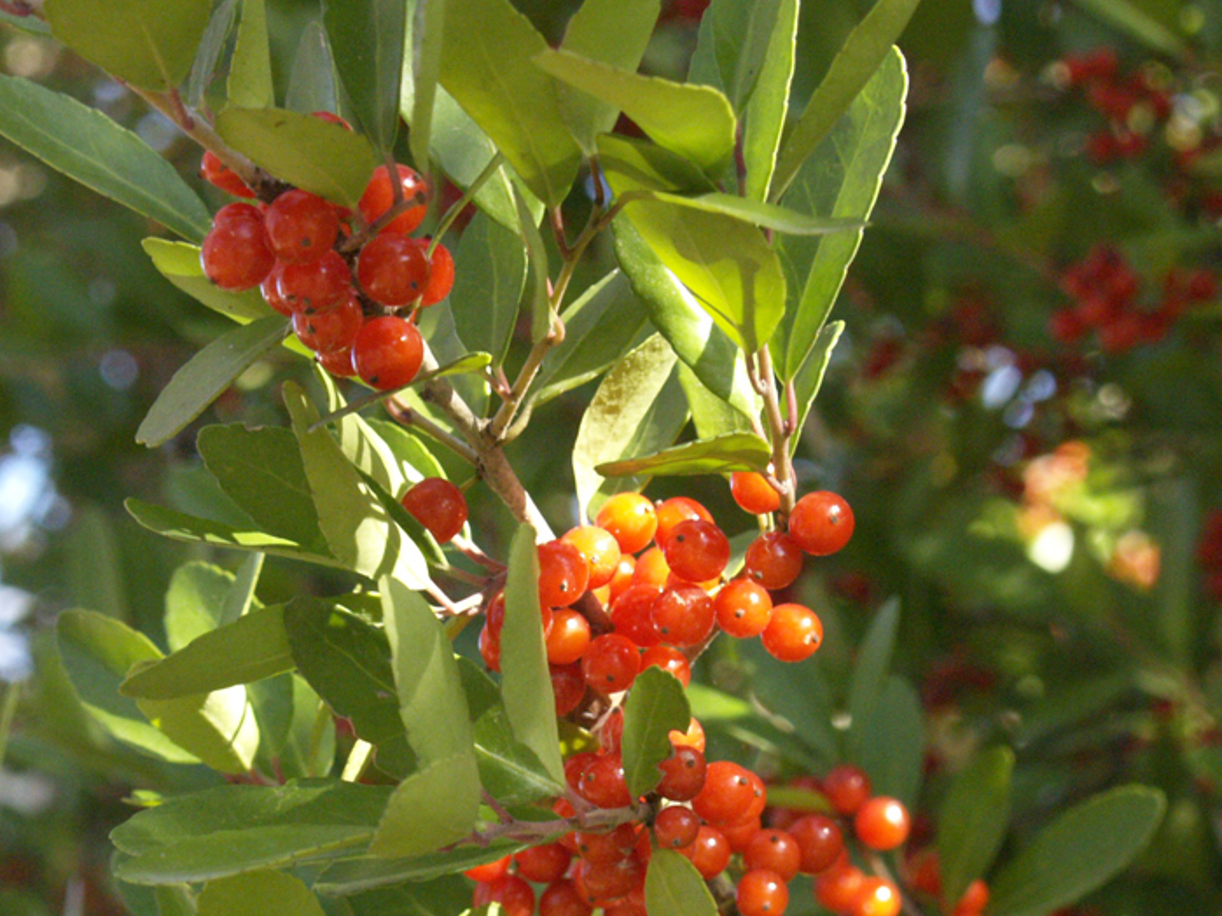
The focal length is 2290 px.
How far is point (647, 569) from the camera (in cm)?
21.2
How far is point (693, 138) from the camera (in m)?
0.181
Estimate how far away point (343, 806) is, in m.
0.199
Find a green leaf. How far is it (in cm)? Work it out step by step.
Pixel: (840, 194)
Edge pixels: (782, 374), (894, 51)
Size in the image = sqrt((894 - 782)^2 + (374 - 51)^2) = 342 px
Real size: about 3.0 cm
Depth = focal length * real size / size in the image = 2290 * 3.0 / 342 = 20.1 cm
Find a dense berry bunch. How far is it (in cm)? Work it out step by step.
Pixel: (340, 271)
Edge pixels: (217, 210), (441, 301)
Size in the image = sqrt((441 - 217)^2 + (301 - 210)^2) = 242 px
Real size: about 2.0 cm
Depth = focal length * real size / size in the image = 2290 * 2.0 / 242 = 18.9 cm
